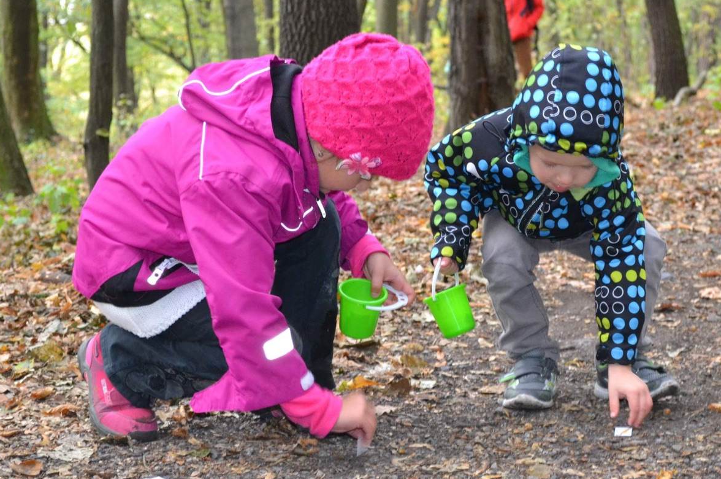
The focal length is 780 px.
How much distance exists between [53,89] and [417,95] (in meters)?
27.6

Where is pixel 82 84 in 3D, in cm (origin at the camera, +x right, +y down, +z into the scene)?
(-778, -434, 2178)

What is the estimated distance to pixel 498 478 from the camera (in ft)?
7.36

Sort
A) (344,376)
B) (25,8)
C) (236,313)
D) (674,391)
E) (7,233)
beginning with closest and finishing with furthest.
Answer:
(236,313), (674,391), (344,376), (7,233), (25,8)

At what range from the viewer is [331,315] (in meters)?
2.69

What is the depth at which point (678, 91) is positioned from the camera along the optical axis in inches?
430

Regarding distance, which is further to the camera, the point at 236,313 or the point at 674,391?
the point at 674,391

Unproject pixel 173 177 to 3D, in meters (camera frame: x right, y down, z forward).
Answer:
(-0.54, -0.18, 2.23)

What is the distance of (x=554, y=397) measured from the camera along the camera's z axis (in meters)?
2.87

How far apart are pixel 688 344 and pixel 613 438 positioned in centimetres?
108

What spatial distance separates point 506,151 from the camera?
2.61 meters

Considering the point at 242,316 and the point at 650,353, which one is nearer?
the point at 242,316

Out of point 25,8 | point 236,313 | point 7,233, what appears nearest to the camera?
point 236,313

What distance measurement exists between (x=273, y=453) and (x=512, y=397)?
0.87 meters

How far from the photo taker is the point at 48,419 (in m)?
2.64

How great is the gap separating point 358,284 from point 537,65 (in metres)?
0.94

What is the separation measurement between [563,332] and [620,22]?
17900 mm

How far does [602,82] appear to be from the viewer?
224 cm

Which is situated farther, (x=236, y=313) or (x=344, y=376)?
(x=344, y=376)

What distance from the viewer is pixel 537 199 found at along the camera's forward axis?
8.66ft

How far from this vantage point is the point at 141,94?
3676 centimetres

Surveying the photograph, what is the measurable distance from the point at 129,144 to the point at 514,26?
692 centimetres

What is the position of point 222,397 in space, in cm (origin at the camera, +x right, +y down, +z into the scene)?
(-38, 44, 215)
